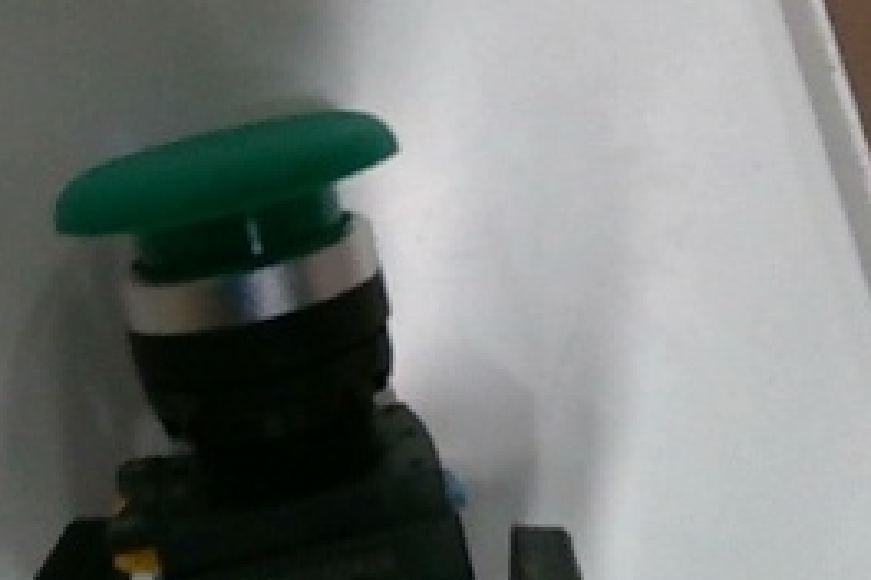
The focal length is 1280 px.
How wide is the small green-capped button from the gripper's point of view?
1. 4.7 centimetres
2. 2.7 centimetres
3. 8.1 centimetres
4. 1.6 centimetres
4. 1.6 centimetres
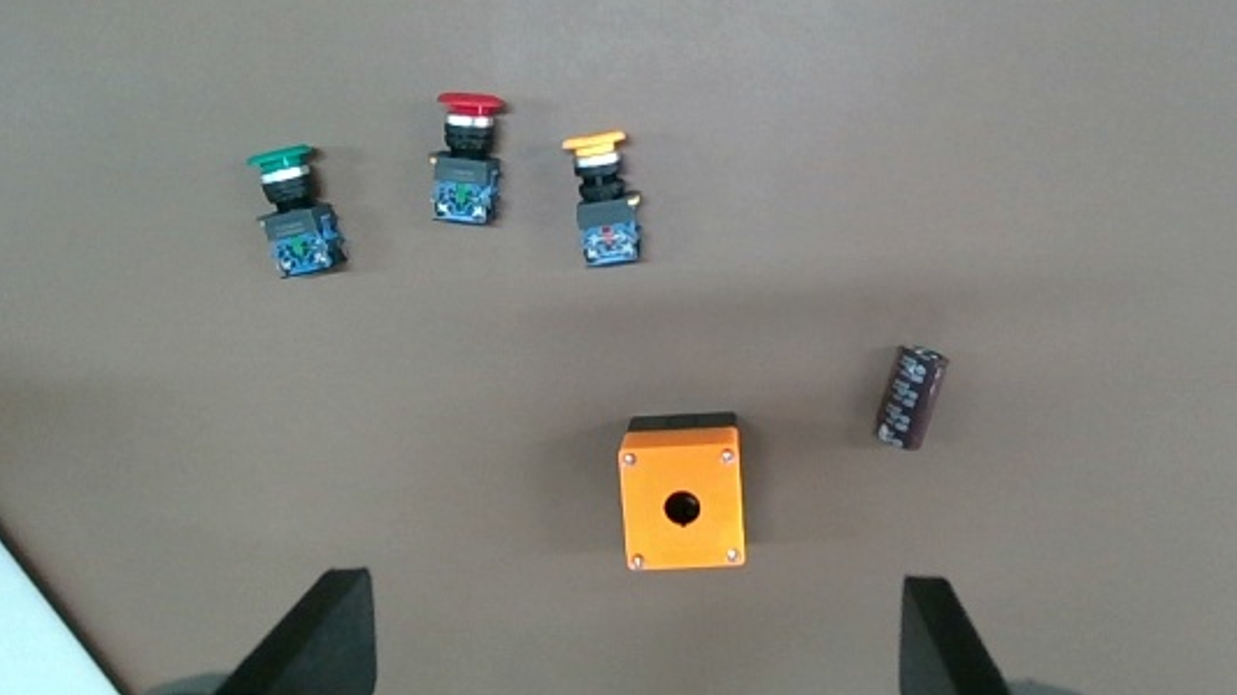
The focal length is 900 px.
How wide is the orange box from the gripper's point of view?
1. 3.5 centimetres
2. 14.3 centimetres
3. 7.1 centimetres
4. 1.7 centimetres
3. 7.1 centimetres
